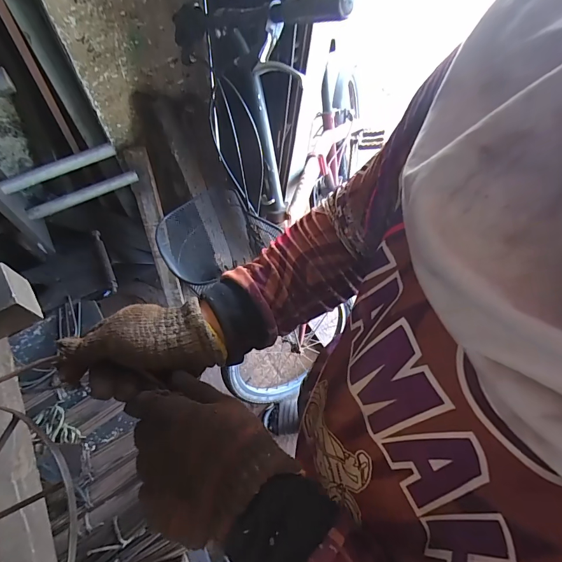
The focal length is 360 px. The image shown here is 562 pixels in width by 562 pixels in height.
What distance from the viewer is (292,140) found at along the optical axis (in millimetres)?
829

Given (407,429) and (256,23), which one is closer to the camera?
(407,429)

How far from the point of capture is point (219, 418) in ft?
0.86

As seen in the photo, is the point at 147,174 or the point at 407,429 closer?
the point at 407,429

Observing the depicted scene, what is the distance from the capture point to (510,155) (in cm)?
16.1

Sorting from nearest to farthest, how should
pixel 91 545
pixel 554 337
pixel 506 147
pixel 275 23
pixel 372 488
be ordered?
pixel 554 337 → pixel 506 147 → pixel 372 488 → pixel 275 23 → pixel 91 545

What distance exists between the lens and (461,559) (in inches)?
8.05

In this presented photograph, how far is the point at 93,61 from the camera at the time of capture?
2.418 ft

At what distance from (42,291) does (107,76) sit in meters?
0.56

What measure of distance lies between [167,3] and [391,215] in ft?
2.48

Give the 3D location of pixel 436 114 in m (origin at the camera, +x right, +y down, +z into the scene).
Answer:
(0.080, -0.087, 0.200)

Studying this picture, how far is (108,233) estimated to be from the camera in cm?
115.0

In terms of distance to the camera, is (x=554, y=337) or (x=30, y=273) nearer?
(x=554, y=337)

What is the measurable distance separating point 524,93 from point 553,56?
0.078 ft

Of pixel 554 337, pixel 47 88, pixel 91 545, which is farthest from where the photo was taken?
pixel 47 88

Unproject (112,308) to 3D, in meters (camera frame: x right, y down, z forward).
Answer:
(-0.600, 0.099, 1.228)

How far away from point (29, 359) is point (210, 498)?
86.1 cm

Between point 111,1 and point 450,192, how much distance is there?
2.627 feet

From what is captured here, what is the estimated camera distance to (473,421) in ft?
0.67

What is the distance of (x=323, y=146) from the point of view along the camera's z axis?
4.116ft

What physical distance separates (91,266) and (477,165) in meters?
1.02

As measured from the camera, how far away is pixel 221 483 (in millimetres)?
226

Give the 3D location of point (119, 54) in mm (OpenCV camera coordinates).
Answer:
(-346, -482, 762)
